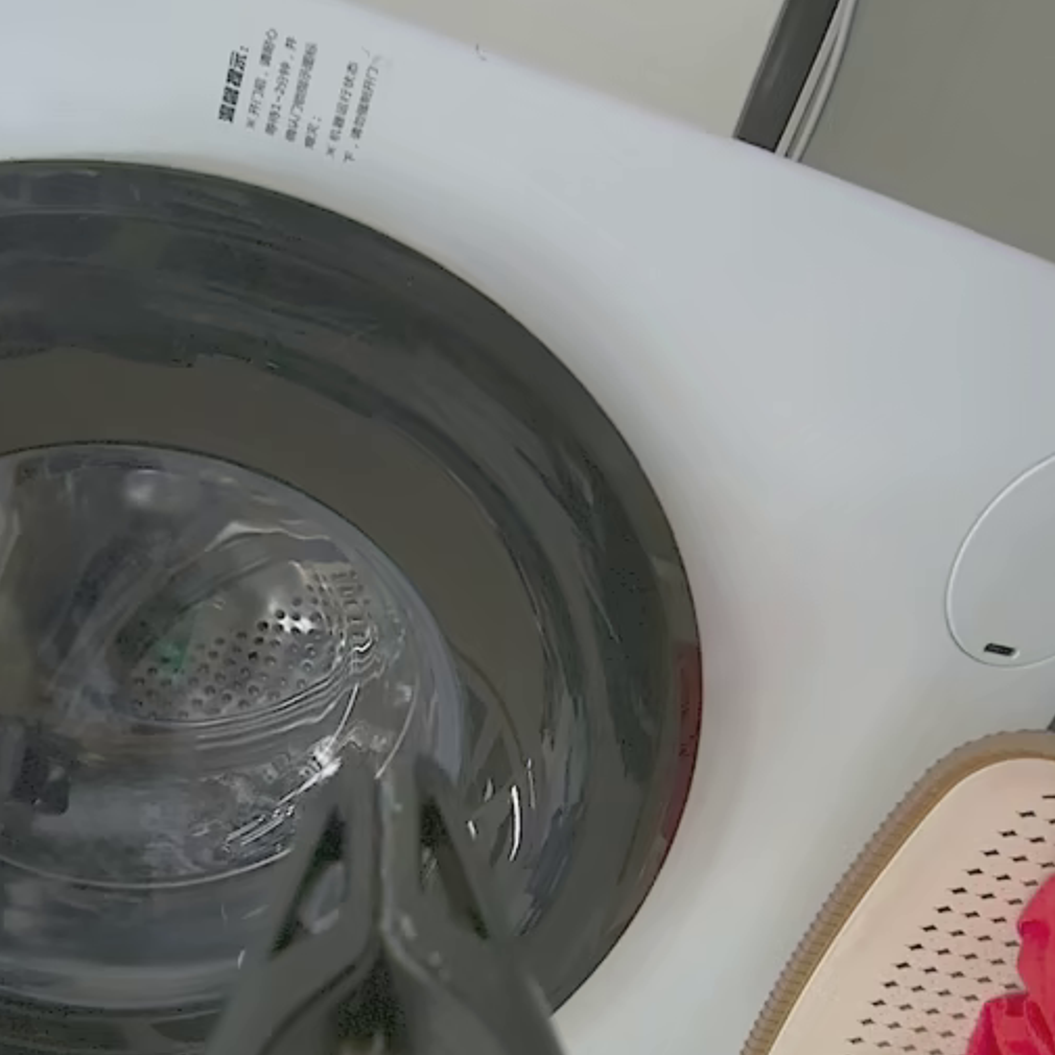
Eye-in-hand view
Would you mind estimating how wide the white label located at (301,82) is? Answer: 32 mm
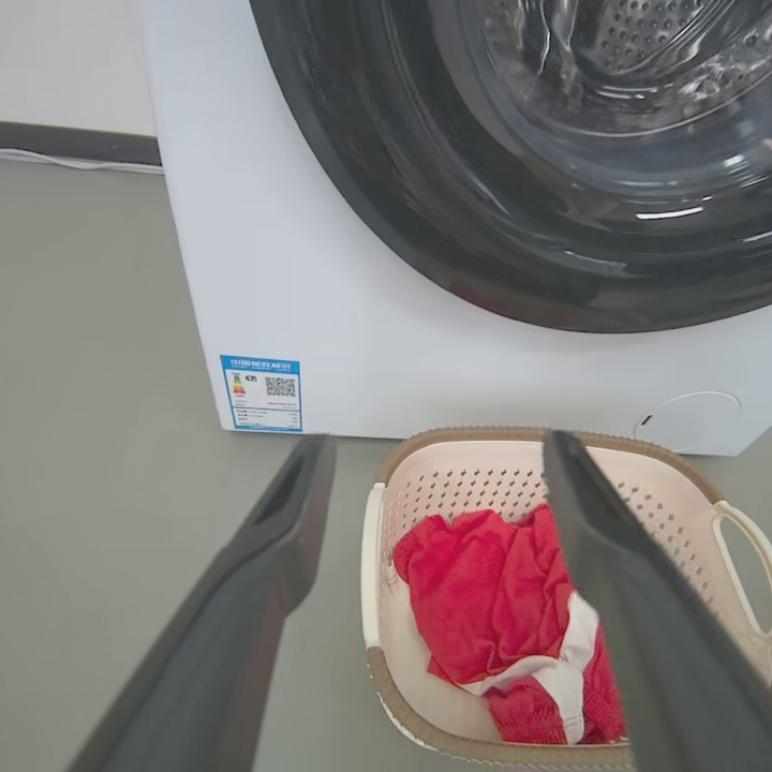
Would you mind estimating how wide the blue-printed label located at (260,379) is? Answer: 68 mm
